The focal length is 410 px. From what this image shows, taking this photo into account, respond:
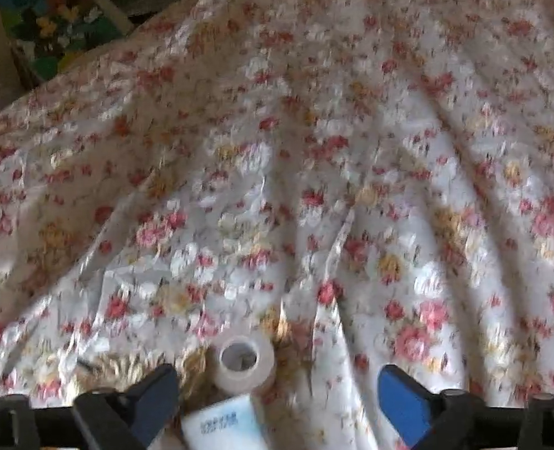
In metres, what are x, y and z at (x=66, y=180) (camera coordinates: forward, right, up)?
(0.381, -0.211, 0.049)

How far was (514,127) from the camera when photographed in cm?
41.6

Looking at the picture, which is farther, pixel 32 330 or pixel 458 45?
pixel 458 45

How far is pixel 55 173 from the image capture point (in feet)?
1.244

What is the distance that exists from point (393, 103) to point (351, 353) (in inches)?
13.53

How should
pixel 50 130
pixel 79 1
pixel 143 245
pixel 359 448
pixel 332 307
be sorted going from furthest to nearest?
pixel 79 1 > pixel 50 130 > pixel 143 245 > pixel 332 307 > pixel 359 448

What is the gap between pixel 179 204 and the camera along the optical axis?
421 millimetres

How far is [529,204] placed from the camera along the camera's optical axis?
0.356 metres

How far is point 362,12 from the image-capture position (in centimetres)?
60.3

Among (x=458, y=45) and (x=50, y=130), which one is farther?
(x=458, y=45)

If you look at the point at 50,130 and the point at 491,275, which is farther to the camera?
the point at 50,130

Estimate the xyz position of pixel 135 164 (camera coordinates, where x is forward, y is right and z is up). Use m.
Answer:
(0.444, -0.157, 0.069)

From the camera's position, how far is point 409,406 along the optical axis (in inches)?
4.03

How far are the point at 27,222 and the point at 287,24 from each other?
483 mm

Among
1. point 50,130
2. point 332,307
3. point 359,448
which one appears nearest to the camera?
point 359,448

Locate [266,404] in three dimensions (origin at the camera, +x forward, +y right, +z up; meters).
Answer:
(0.268, -0.008, -0.123)

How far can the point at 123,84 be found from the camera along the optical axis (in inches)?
20.89

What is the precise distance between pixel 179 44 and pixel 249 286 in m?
0.381

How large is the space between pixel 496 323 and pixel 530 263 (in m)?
0.084

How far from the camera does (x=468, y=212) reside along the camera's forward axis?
0.356 meters

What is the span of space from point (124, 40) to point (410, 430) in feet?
2.293

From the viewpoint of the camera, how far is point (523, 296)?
297 mm

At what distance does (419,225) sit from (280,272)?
0.433 feet
